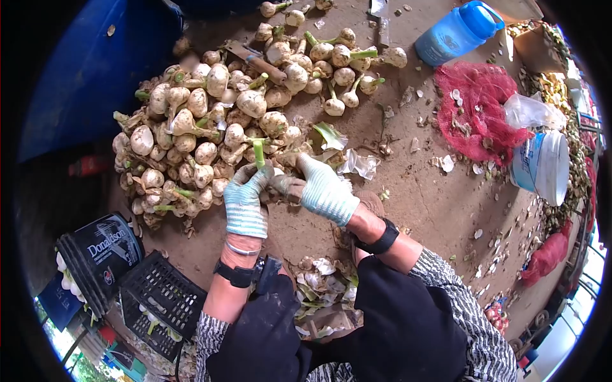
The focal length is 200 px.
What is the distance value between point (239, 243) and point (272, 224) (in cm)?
25.9

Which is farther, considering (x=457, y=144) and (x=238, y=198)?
(x=457, y=144)

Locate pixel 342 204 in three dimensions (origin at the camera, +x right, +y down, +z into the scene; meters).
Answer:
(0.039, 0.007, 0.259)

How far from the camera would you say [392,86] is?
417 mm

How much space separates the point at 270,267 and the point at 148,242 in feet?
1.899

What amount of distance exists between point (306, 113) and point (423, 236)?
48.3 cm

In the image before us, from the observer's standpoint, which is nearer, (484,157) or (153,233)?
(484,157)

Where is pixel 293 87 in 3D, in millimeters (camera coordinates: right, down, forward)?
(-37, -216, 333)

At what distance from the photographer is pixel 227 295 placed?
251 mm

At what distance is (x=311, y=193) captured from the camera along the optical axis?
0.850 feet

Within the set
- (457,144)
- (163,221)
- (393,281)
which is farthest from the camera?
(163,221)

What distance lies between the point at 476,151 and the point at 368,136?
36.8 cm

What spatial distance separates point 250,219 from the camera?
25.7 centimetres

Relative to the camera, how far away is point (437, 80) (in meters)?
0.394

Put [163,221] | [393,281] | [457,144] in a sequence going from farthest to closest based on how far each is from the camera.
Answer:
[163,221] > [457,144] > [393,281]

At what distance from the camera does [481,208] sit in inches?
19.89

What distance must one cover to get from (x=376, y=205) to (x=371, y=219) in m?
0.216

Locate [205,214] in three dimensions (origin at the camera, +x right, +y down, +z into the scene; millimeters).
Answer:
(-305, 43, 500)

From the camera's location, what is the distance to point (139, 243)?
50.3 centimetres

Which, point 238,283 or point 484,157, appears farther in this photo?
point 484,157

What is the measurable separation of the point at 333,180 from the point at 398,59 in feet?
1.213

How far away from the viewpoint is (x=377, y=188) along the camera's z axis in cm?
48.4

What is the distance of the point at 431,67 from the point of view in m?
0.387
